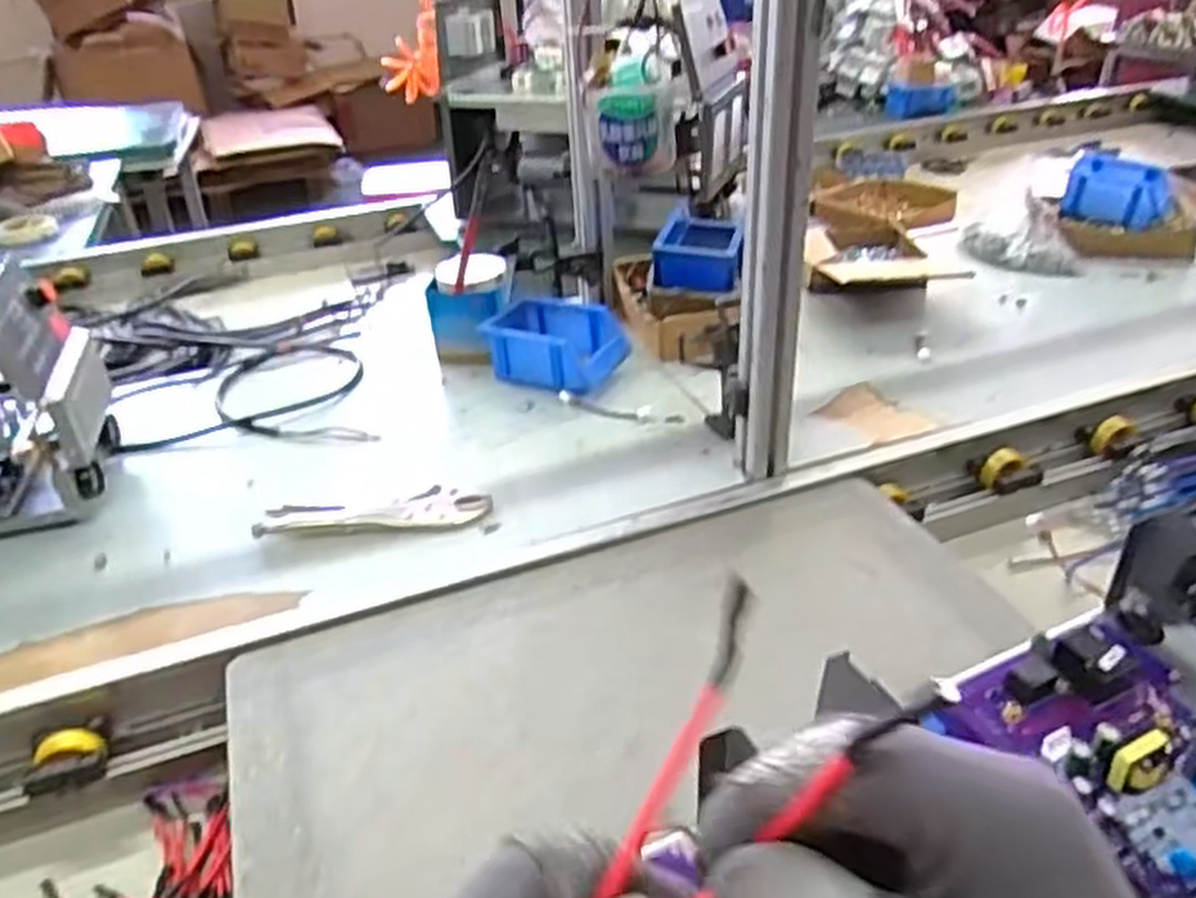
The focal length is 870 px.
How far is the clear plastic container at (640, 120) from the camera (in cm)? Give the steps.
Edge pixels: (633, 55), (636, 174)
Real size across the view ≈ 8.3 cm
Apparent size = √((636 - 633)² + (174 - 55)²) = 119 px
Distance = focal length · real size / apparent size = 870 · 8.3 / 119 = 60.7 cm
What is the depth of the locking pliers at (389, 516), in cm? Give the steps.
Edge pixels: (263, 514), (493, 505)
Real size across the view ≈ 22.0 cm
Apparent size = √((493 - 263)² + (514 - 505)²) = 230 px
Distance = focal length · real size / apparent size = 870 · 22.0 / 230 = 83.2 cm
